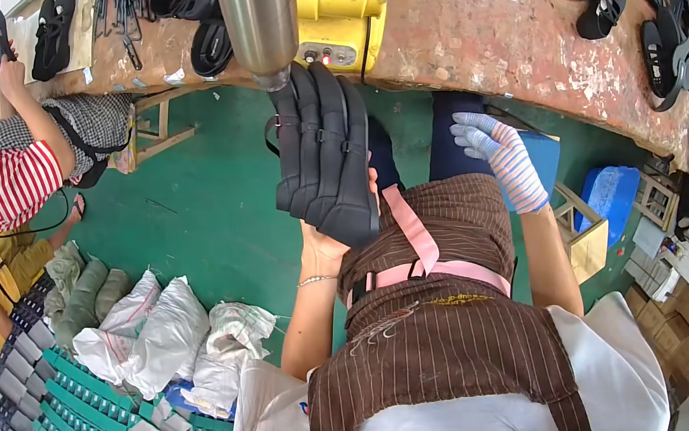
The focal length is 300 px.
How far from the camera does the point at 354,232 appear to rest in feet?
1.17

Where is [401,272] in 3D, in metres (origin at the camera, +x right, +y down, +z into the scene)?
(0.080, 0.082, 0.413)

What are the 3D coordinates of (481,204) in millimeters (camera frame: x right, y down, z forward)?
(248, -17, 501)

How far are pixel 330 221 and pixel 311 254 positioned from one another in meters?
0.08

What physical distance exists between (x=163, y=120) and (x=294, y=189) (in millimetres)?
976

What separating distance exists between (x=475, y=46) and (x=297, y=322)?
1.917 ft

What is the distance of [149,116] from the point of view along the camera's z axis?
1.24 metres

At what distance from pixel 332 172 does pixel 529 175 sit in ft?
0.78

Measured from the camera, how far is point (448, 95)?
74.3 centimetres

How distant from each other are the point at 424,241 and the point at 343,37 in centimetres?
34.5

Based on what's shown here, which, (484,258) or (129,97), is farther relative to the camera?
(129,97)

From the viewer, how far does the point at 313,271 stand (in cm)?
41.1

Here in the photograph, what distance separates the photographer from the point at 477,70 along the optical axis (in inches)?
19.84

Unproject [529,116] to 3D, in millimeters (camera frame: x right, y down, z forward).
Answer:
(887, -453, 1170)

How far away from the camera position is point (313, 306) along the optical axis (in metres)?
0.40

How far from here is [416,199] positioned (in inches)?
21.60

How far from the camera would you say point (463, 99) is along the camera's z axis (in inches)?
28.84

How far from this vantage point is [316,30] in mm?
415

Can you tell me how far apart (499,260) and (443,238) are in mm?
101
